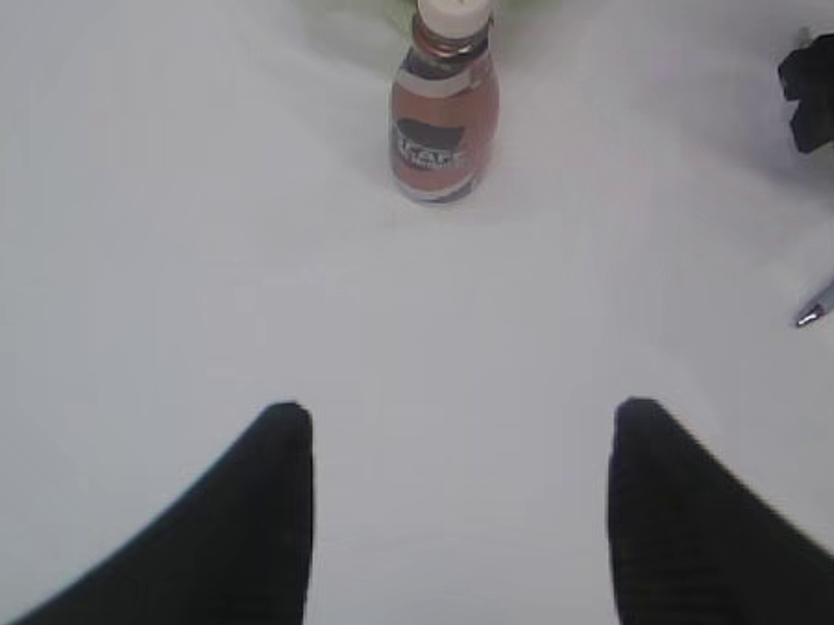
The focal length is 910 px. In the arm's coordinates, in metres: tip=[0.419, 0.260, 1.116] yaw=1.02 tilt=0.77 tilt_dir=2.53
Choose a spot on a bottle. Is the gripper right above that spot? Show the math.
Bottle: at (446, 82)
Spot straight below the gripper: (404, 575)
Error right in the image ≈ 0.011 m
Error up in the image ≈ 0.211 m
Image right, in the arm's axes = (cos(yaw), sin(yaw)) = (cos(1.02), sin(1.02)) = (0.523, 0.852)
Image up, in the arm's axes = (-sin(yaw), cos(yaw)) = (-0.852, 0.523)
Move = error right · image right + error up · image up = 0.011 · (0.523, 0.852) + 0.211 · (-0.852, 0.523) = (-0.174, 0.120) m
New position = tip + move = (0.419, 0.260) + (-0.174, 0.120) = (0.245, 0.380) m
Distance to move = √((-0.174)² + 0.120²) = 0.211 m
Lined up (within 0.02 m)? 0.211 ≥ 0.02, so no
